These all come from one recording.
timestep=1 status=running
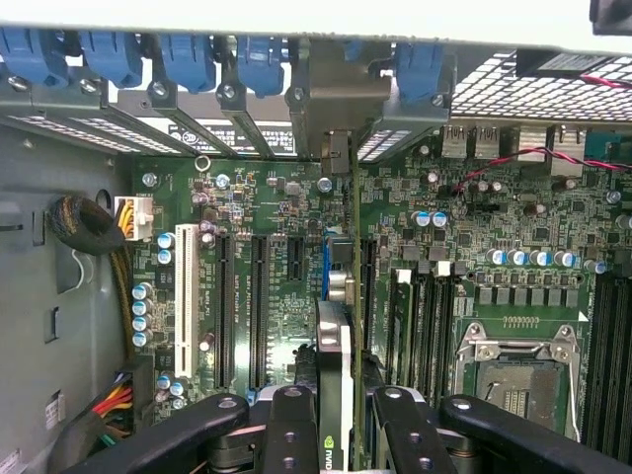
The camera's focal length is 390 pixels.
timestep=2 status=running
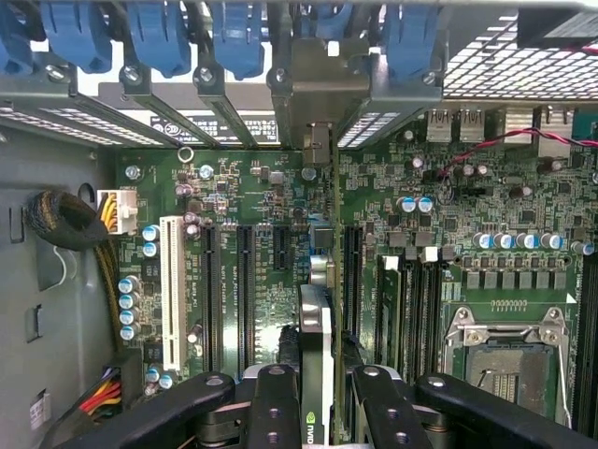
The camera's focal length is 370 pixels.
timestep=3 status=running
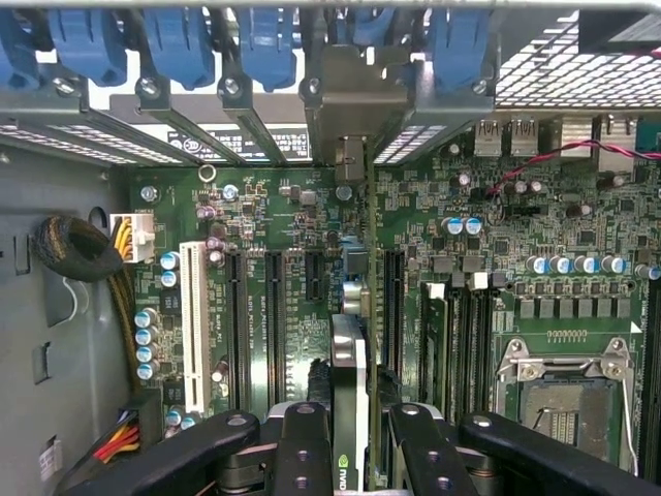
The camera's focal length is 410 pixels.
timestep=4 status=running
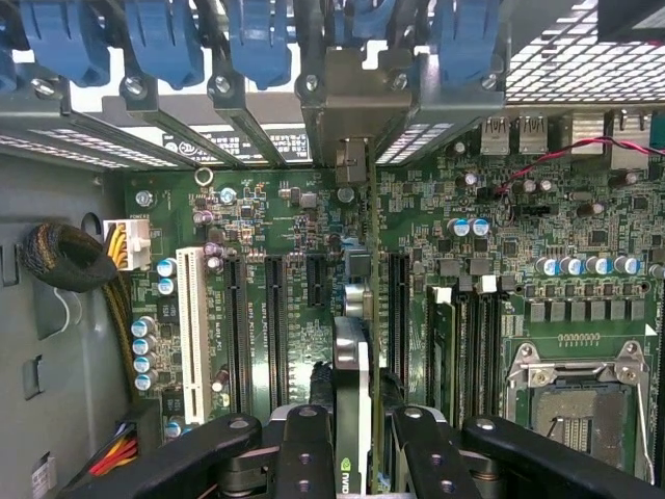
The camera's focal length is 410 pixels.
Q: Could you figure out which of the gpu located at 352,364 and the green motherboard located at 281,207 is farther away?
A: green motherboard
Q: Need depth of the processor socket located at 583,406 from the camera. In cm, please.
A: 21.3
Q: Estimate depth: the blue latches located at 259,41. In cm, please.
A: 8.0
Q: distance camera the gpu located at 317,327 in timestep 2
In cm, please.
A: 12.9
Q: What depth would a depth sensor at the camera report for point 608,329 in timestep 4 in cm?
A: 21.1
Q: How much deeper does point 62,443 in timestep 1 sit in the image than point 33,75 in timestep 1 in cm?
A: 6.5
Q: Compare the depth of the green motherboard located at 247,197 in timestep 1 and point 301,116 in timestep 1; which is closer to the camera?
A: point 301,116 in timestep 1
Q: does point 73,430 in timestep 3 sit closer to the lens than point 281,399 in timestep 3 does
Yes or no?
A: yes
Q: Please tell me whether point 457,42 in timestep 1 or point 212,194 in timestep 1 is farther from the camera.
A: point 212,194 in timestep 1
